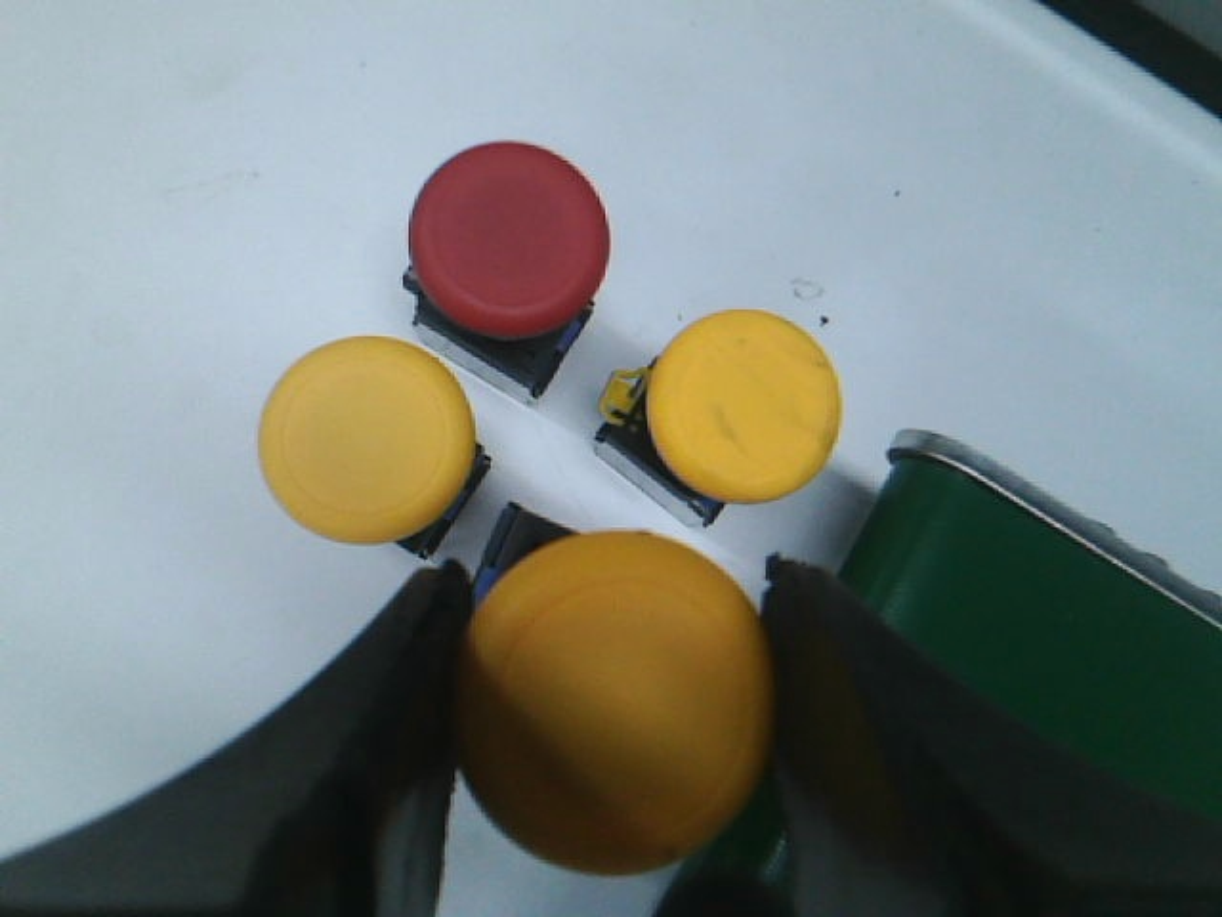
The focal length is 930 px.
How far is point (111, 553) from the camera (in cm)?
23.1
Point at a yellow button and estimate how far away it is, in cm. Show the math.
Position in the image: (367, 430)
Endpoints: (260, 439), (474, 439)
Size in the image = 474 - 260 = 214 px
Physical size ≈ 3.8 cm
Depth = focal length × physical size / size in the image = 930 × 3.8 / 214 = 16.5 cm
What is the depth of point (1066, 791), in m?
0.072
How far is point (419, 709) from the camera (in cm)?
9.8
